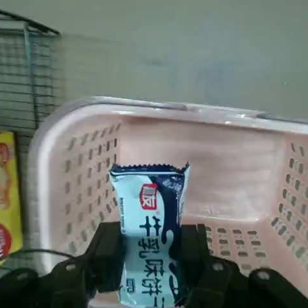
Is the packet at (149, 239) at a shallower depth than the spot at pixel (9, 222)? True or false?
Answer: True.
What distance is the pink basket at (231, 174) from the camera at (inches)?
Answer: 14.0 in.
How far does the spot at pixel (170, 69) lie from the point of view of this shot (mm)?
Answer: 338 mm.
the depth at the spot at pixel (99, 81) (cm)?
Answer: 35.6 cm.
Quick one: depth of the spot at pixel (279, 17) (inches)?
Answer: 11.9 in.
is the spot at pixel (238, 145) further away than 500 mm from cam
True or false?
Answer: False.
